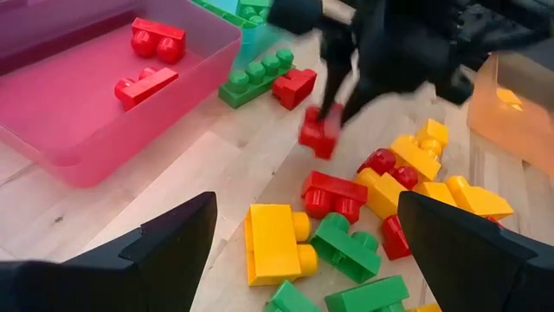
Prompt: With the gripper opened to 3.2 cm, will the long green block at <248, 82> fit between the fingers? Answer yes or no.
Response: No

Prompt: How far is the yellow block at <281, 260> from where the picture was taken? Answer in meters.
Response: Roughly 0.234 m

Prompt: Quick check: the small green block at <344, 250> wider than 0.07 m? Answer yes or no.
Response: No

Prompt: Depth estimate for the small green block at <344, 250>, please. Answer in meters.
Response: Roughly 0.253 m

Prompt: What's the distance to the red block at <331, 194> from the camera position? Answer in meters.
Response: Roughly 0.289 m

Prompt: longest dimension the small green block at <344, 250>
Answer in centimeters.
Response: Roughly 6.5 cm

